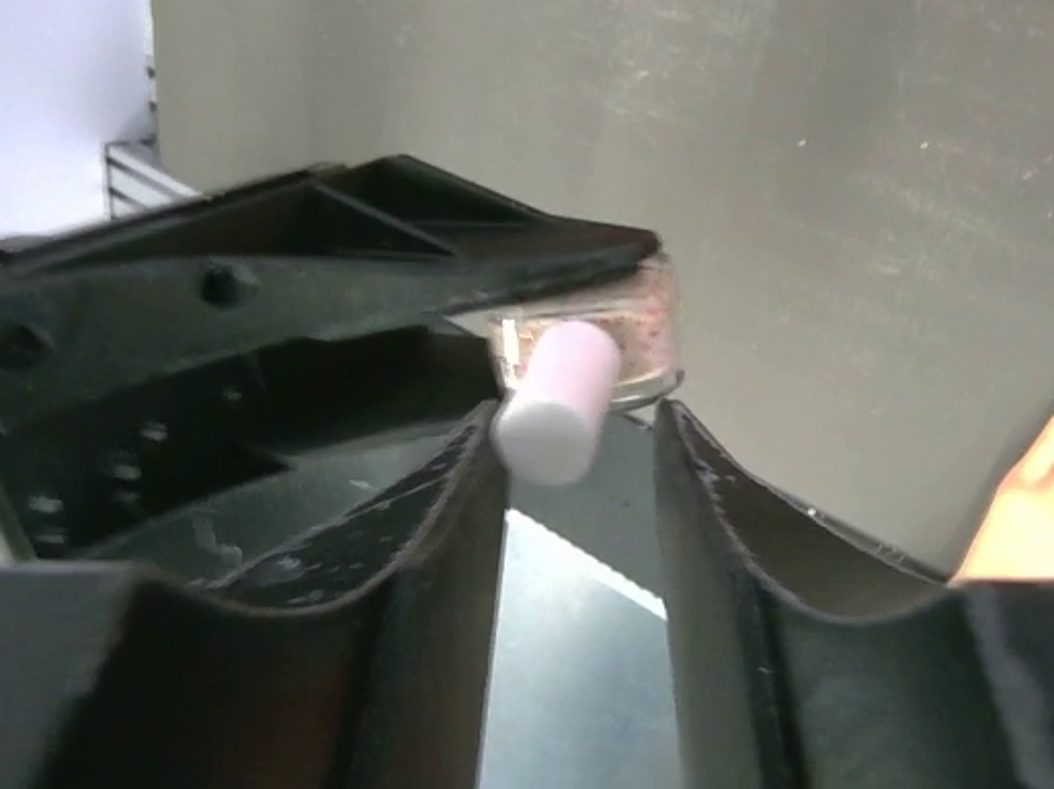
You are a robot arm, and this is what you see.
Determine the physical width of the white cap at pixel (550, 421). Use centimeters. Leave out the unit.
=> 1.4
Depth reading at the white cap at pixel (550, 421), in centimeters? Leave out the unit.
=> 12.2
